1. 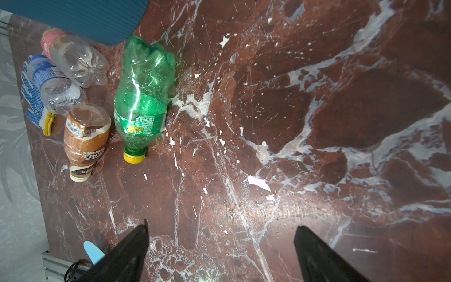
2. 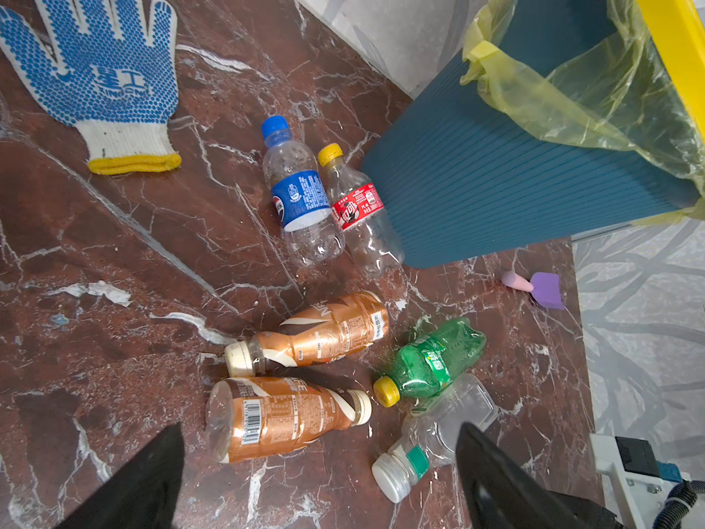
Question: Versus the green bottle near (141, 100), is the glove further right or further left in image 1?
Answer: left

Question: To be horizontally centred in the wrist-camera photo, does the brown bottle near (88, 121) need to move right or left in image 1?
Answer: right

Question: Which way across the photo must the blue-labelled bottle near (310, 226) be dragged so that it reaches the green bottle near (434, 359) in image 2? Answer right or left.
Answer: right

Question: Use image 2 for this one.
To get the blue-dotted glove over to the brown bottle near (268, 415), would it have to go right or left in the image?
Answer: right

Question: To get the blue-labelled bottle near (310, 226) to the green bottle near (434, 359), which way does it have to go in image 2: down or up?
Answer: down

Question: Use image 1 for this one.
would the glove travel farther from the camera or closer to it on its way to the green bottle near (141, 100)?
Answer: closer

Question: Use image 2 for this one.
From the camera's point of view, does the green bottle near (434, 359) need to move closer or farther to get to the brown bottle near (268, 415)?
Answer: closer

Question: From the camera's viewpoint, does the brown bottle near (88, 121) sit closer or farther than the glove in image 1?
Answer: closer

